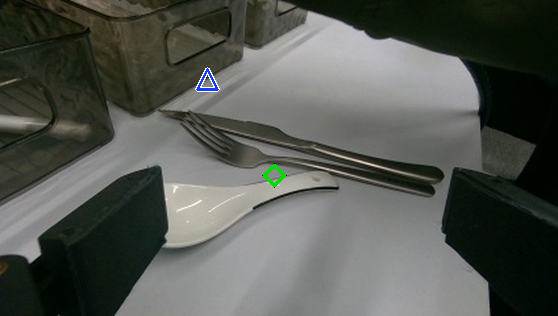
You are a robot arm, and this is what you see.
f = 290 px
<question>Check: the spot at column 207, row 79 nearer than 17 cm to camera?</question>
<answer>Nope</answer>
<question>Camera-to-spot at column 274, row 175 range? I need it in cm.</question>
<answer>The range from the camera to the spot at column 274, row 175 is 20.3 cm.</answer>
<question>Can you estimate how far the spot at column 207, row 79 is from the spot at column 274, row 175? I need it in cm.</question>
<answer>From the spot at column 274, row 175 to the spot at column 207, row 79 it is 13.6 cm.</answer>
